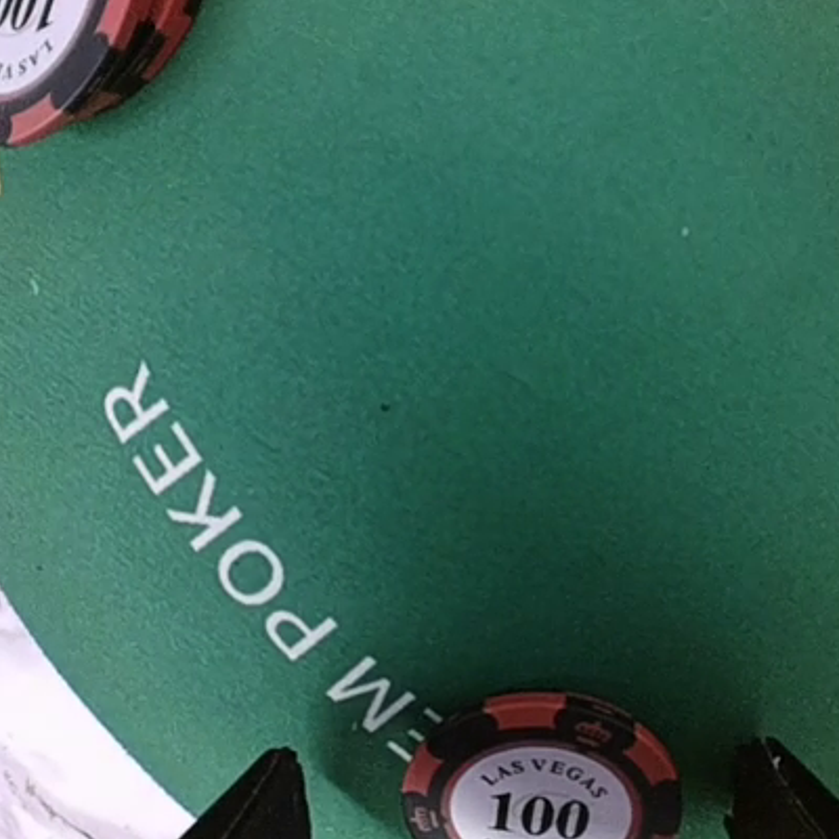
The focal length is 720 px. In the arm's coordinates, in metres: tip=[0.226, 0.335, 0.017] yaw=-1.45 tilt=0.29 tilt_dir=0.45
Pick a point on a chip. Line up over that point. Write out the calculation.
Chip: at (540, 796)
Spot straight below the gripper: (524, 788)
Offset right in the image ≈ 0.002 m
Offset up in the image ≈ 0.002 m
Image right, in the arm's axes = (cos(yaw), sin(yaw)) = (cos(-1.45), sin(-1.45)) = (0.121, -0.993)
Image up, in the arm's axes = (-sin(yaw), cos(yaw)) = (0.993, 0.121)
Move = offset right · image right + offset up · image up = 0.002 · (0.121, -0.993) + 0.002 · (0.993, 0.121) = (0.002, -0.002) m
Target = tip + move = (0.226, 0.335) + (0.002, -0.002) = (0.228, 0.333) m
Length of the move = √(0.002² + (-0.002)²) = 0.003 m
Already lined up (within 0.02 m)? 0.003 < 0.02, so yes
